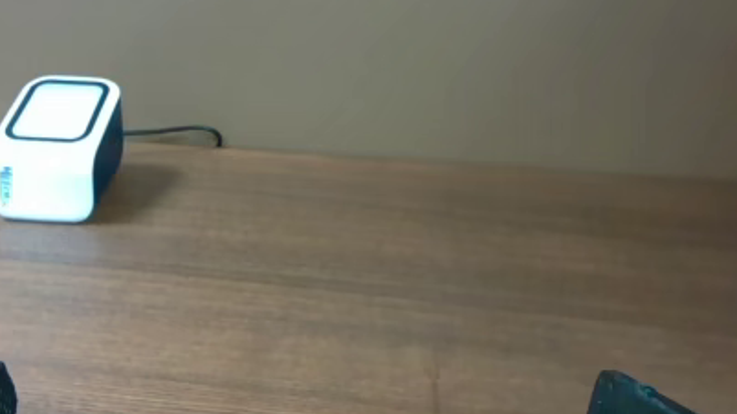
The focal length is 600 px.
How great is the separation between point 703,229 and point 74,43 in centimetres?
61.6

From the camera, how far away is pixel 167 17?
21.84 inches

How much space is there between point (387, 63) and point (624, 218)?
0.260m

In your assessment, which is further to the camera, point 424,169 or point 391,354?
point 424,169

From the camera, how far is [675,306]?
1.477 feet

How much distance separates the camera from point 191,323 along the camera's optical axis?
0.376 m

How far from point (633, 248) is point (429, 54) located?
25.1 centimetres

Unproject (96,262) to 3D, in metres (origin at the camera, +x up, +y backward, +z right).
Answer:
(-0.042, -0.420, -0.200)

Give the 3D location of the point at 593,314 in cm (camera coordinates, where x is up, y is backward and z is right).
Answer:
(-7.3, -43.2, 15.3)

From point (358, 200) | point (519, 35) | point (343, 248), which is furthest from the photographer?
point (519, 35)

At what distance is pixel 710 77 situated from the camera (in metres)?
0.608

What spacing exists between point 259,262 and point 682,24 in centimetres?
45.3

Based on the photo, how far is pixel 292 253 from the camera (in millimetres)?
459

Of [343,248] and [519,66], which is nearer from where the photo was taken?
[343,248]

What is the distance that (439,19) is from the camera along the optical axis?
1.867ft

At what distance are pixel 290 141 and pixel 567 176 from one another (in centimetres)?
28.7

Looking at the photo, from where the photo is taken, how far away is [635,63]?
59.9 cm

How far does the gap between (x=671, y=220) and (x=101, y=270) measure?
49.1cm

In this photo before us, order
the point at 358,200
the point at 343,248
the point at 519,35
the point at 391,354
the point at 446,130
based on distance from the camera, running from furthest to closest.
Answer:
the point at 446,130, the point at 519,35, the point at 358,200, the point at 343,248, the point at 391,354

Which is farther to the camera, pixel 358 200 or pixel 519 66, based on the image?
pixel 519 66

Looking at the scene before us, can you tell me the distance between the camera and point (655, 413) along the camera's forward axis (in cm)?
8.3

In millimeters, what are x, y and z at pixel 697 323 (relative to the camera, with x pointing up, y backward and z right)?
(-79, -435, 222)

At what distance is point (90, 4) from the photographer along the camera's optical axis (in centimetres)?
54.5
